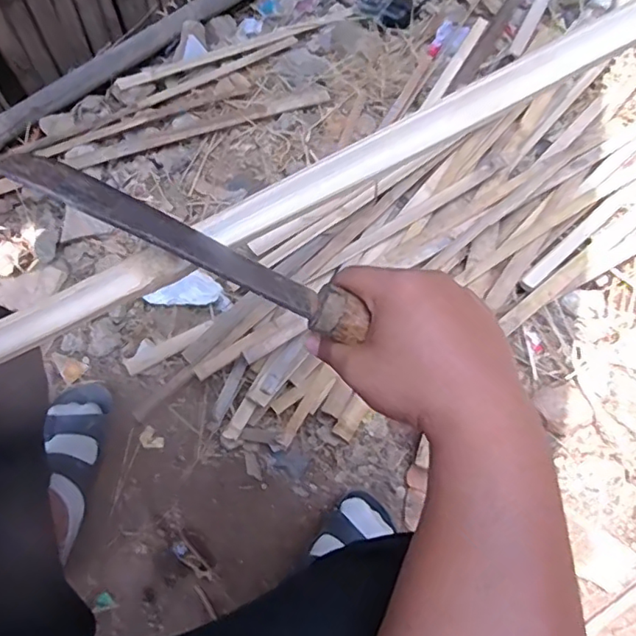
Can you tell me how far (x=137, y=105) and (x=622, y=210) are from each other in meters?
0.825

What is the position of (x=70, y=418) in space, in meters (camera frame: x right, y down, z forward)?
(-0.347, 0.141, 0.739)

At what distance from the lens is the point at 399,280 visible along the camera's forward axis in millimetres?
333

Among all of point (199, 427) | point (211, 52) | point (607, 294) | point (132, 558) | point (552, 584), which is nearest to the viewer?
point (552, 584)

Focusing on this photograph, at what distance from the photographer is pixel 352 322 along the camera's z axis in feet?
1.134

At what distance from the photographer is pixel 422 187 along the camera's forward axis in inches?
36.65

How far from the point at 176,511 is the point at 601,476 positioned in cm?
58.1

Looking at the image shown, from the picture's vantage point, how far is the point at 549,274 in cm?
88.9

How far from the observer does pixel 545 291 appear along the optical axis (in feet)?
2.858

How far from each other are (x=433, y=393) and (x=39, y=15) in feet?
3.020

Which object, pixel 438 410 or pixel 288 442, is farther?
pixel 288 442

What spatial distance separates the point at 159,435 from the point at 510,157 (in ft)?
2.328

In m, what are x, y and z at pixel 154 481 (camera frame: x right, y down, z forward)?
(-0.232, 0.229, 0.760)

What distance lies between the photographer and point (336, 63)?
1.071m

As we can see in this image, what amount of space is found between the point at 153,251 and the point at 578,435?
70.4 centimetres

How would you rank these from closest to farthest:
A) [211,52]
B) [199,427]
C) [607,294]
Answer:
1. [199,427]
2. [607,294]
3. [211,52]

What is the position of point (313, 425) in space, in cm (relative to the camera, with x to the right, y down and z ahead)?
(-1.1, 15.5, 81.0)

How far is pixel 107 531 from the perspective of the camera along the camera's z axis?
72.3 centimetres

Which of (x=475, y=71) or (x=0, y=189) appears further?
(x=475, y=71)

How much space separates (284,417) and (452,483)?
0.523m

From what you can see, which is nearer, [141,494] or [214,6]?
[141,494]

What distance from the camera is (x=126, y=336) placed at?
0.823 meters

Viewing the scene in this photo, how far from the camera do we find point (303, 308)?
0.344m
